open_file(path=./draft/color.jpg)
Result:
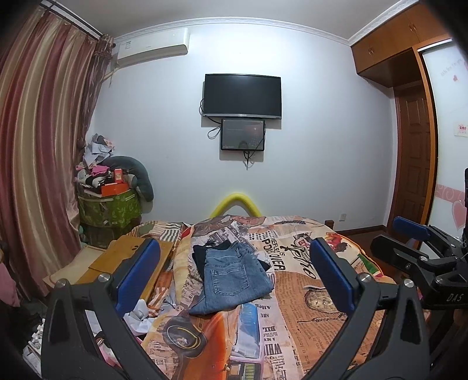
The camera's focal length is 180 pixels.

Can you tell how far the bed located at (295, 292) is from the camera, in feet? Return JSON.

{"value_ft": 1.6}

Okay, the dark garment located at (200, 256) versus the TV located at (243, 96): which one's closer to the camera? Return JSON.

{"value": "dark garment"}

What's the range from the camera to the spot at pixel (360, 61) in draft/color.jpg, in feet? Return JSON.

{"value_ft": 4.5}

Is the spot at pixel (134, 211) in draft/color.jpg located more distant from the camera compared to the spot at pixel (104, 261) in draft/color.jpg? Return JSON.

{"value": true}

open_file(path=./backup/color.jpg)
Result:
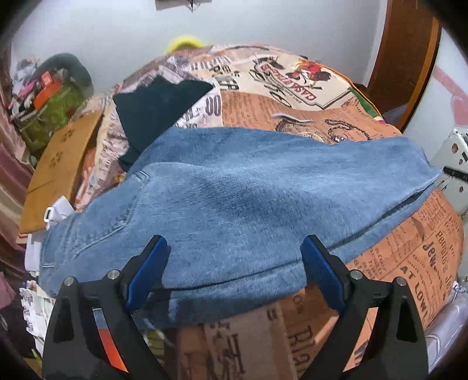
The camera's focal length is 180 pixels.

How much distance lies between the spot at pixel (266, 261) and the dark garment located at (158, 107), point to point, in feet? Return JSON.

{"value_ft": 1.5}

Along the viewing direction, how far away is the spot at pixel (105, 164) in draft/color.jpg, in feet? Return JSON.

{"value_ft": 4.7}

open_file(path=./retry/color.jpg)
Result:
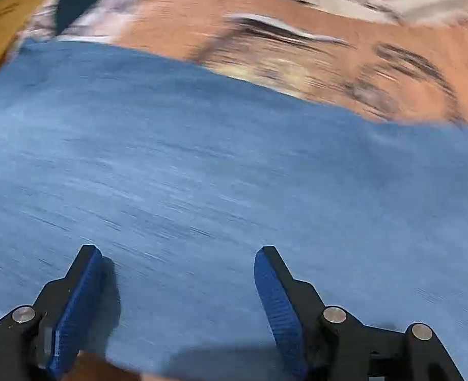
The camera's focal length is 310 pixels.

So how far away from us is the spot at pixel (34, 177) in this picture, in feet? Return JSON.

{"value_ft": 0.5}

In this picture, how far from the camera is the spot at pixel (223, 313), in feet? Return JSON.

{"value_ft": 0.4}

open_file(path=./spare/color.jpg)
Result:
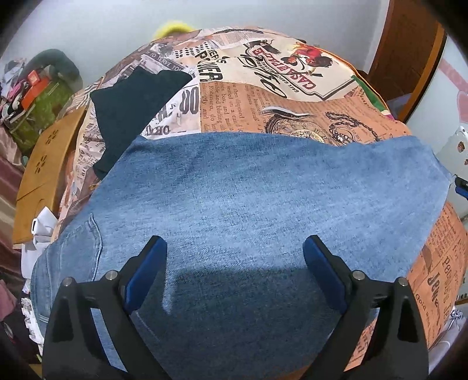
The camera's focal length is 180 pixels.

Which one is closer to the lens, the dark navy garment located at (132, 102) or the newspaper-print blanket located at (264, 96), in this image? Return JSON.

{"value": "newspaper-print blanket"}

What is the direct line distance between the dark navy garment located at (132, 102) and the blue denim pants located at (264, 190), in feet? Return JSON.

{"value_ft": 1.3}

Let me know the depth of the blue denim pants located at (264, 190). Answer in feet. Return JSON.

{"value_ft": 0.5}

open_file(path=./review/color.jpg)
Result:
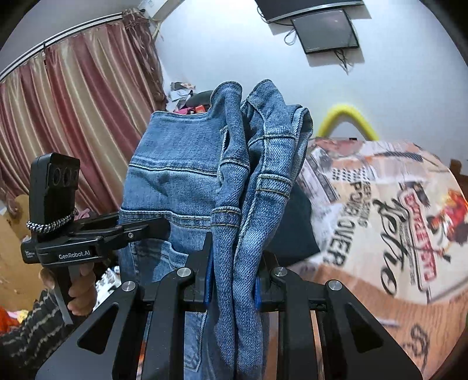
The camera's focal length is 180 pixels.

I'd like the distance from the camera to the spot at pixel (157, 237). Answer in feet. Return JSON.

{"value_ft": 0.5}

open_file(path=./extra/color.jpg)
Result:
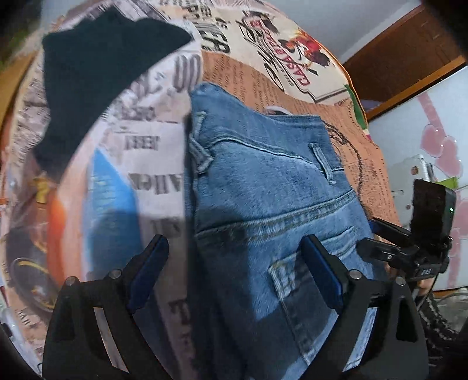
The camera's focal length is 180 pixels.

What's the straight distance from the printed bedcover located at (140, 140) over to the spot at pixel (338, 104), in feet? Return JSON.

{"value_ft": 1.4}

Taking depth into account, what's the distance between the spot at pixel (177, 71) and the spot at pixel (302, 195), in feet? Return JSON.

{"value_ft": 0.6}

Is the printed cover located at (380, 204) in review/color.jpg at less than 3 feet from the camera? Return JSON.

{"value": true}

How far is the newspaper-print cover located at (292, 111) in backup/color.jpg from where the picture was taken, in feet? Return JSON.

{"value_ft": 1.3}

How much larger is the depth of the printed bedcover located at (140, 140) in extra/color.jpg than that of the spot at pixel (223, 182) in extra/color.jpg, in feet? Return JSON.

{"value_ft": 0.1}

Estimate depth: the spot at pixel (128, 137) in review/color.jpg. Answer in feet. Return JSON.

{"value_ft": 4.9}

